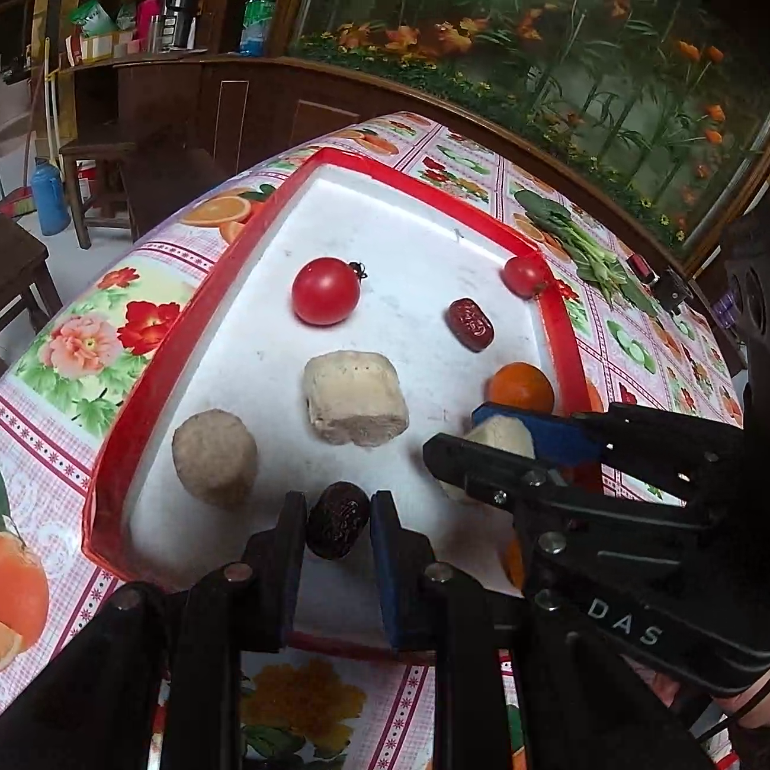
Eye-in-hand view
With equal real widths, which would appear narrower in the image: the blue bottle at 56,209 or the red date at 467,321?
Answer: The blue bottle
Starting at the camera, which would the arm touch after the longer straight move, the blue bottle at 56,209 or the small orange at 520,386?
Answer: The blue bottle
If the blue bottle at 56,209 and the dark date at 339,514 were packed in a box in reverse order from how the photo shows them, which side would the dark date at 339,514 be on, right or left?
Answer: Left
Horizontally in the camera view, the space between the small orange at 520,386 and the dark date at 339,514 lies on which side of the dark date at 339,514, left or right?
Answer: Right
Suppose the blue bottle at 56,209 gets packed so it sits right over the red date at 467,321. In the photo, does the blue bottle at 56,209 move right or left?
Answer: Right
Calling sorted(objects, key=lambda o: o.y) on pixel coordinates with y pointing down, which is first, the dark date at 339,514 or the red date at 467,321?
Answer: The red date
